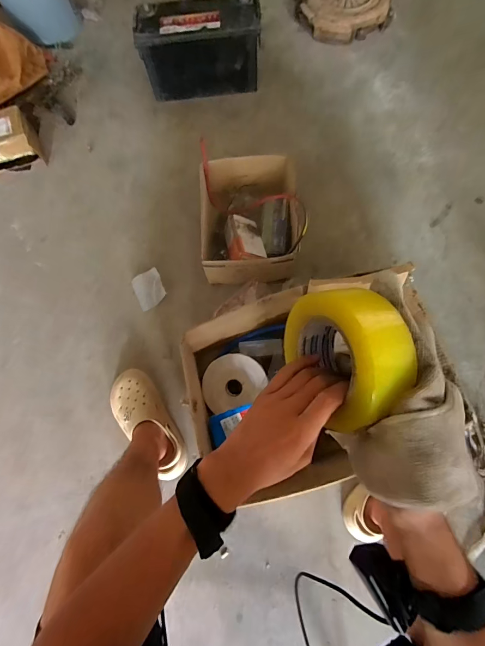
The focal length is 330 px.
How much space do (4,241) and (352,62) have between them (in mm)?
1525

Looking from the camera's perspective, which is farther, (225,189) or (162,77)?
(162,77)

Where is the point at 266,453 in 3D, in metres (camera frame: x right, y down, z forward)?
(0.021, 0.119, 0.306)

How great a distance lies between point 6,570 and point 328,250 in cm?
118.8

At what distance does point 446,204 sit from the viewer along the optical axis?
1.08 m

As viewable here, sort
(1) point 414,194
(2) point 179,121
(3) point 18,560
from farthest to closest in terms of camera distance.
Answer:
1. (2) point 179,121
2. (1) point 414,194
3. (3) point 18,560

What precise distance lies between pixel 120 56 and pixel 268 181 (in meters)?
1.07

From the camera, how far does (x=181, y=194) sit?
3.844 ft

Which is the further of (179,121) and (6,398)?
(179,121)

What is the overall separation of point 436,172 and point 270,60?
0.83 metres

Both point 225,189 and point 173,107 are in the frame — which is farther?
point 173,107

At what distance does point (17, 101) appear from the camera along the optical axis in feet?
4.76

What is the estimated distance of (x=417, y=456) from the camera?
24.1 centimetres

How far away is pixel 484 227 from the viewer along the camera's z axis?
1076 mm

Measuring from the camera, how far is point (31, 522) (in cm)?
83.4

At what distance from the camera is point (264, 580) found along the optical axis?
2.558 ft

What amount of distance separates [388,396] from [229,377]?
62.8cm

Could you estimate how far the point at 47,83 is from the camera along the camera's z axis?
4.745 ft

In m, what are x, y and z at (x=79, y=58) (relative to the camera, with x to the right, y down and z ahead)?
(-0.746, -1.215, 1.517)

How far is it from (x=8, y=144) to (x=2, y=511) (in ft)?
3.90

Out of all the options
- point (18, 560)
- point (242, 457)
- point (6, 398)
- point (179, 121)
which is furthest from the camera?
point (179, 121)

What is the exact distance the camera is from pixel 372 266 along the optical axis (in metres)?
1.01

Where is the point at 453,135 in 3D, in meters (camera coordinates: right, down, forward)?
(0.727, -0.646, 1.158)
